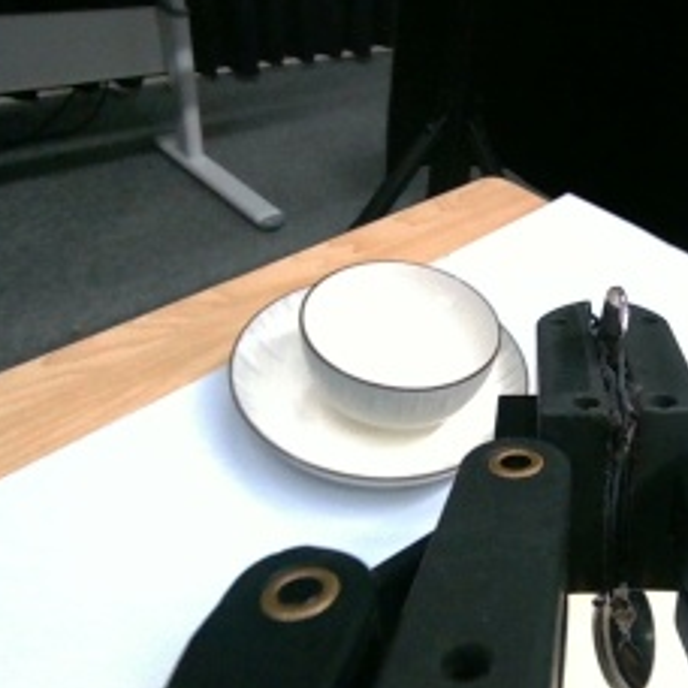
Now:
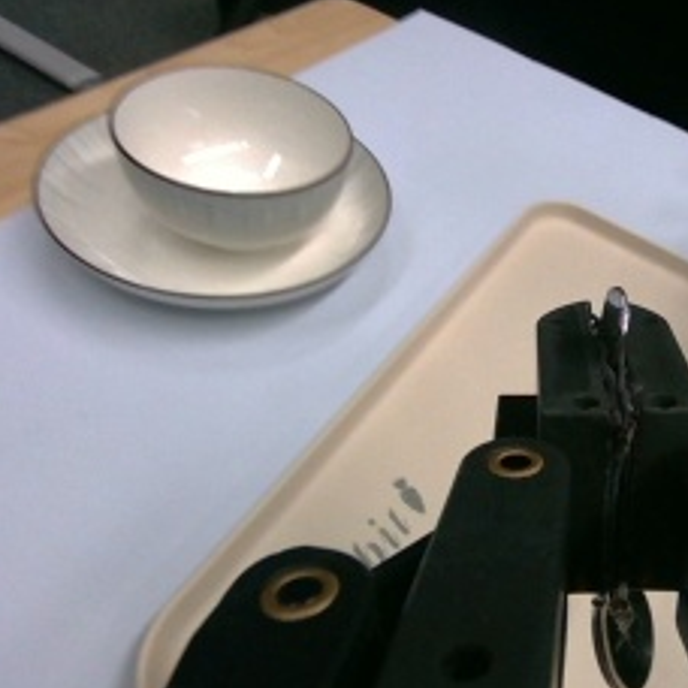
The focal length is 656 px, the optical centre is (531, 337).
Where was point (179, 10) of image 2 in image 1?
[354, 159]
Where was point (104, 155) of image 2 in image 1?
[288, 329]
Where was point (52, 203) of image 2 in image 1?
[240, 372]
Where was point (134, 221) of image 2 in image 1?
[302, 391]
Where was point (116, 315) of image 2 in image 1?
[275, 479]
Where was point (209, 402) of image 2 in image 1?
hidden
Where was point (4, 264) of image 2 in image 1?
[195, 422]
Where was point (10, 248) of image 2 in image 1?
[201, 408]
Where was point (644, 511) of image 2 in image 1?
on the gripper
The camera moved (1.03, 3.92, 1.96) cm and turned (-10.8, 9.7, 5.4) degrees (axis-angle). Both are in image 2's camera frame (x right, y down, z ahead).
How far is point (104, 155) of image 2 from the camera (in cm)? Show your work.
In image 1: (288, 329)
Lens distortion: small
Without the rotation = (288, 329) rotated by (10.8, -9.7, -5.4) degrees = (140, 229)
Shift in y = 229 - 155 = 74 px
Pixels from centre = 229 - 337 = -108 px
Depth = (focal length × move down - pixels from centre × move ahead) / shift = (656 × 3.92 - (-108) × 1.96) / 74 = (2571.52 - (-211.68)) / 74 = 2783.2 / 74 = 37.6 cm
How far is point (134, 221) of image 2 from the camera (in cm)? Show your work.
In image 1: (302, 391)
Lens distortion: small
Without the rotation = (302, 391) rotated by (10.8, -9.7, -5.4) degrees = (169, 295)
Shift in y = 295 - 221 = 74 px
Pixels from centre = 295 - 337 = -42 px
Depth = (focal length × move down - pixels from centre × move ahead) / shift = (656 × 3.92 - (-42) × 1.96) / 74 = (2571.52 - (-82.32)) / 74 = 2653.84 / 74 = 35.9 cm
